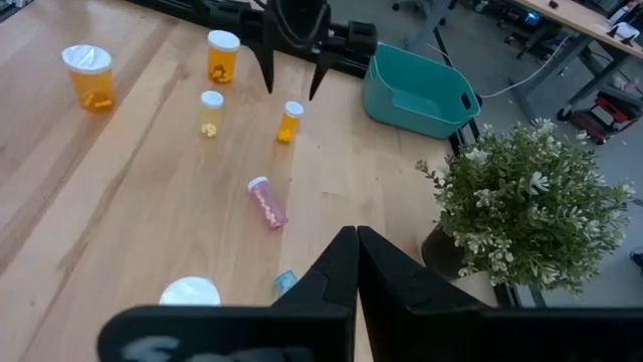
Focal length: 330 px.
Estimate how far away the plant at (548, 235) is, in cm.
30.1
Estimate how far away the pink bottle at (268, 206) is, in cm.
38.5
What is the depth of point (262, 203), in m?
0.397
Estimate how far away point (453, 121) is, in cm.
62.2
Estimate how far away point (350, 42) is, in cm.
34.9
